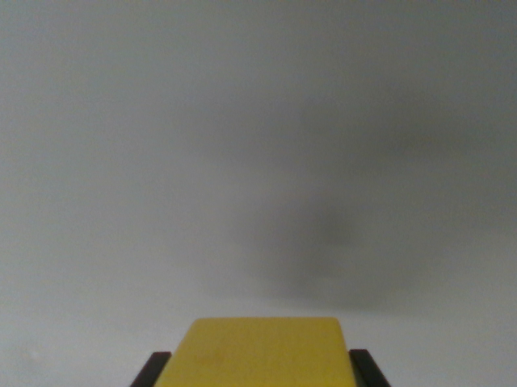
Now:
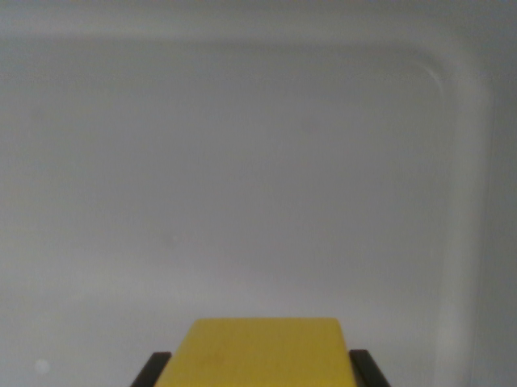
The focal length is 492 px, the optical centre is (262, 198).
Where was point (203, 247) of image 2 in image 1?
[89, 371]
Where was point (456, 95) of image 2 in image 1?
out of view
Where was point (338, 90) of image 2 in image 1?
[380, 38]
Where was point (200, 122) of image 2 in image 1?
[78, 107]
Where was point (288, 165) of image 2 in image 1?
[268, 203]
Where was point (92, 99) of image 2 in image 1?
out of view
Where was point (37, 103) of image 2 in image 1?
out of view
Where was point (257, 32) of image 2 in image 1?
out of view
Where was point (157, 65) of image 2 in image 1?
out of view
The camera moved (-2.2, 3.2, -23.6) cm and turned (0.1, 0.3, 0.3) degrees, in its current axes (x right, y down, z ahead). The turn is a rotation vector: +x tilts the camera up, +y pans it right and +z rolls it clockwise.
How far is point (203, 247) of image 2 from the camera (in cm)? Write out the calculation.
In image 1: (89, 371)
Lens distortion: small
Without the rotation = (89, 371) rotated by (-0.1, -0.3, -0.3) degrees = (87, 373)
Disparity in y = 373 - 247 = 126 px
Pixels from centre = 373 - 198 = 175 px
Depth = (focal length * move down - pixels from centre * move ahead) / disparity = (492 * 3.2 - 175 * (-23.6)) / 126 = (1574.4 - (-4130)) / 126 = 5704.4 / 126 = 45.3 cm
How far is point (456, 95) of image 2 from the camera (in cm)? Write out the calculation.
In image 1: out of view, so can't triangulate
Depth by eye ≈ 41.7 cm
